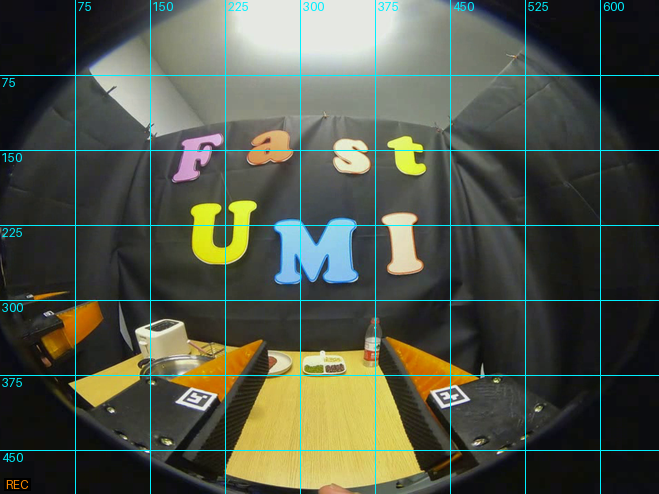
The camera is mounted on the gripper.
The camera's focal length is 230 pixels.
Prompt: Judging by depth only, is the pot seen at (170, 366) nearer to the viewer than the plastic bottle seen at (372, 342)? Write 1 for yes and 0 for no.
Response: 1

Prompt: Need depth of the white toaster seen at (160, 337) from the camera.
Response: 540 mm.

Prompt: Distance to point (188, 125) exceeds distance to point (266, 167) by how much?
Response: 1002 mm.

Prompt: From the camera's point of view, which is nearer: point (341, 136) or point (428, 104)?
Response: Point (341, 136).

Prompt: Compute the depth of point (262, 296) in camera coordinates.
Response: 888 mm.

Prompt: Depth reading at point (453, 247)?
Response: 900 mm.

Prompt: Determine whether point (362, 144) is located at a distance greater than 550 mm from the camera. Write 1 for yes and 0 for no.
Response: 1

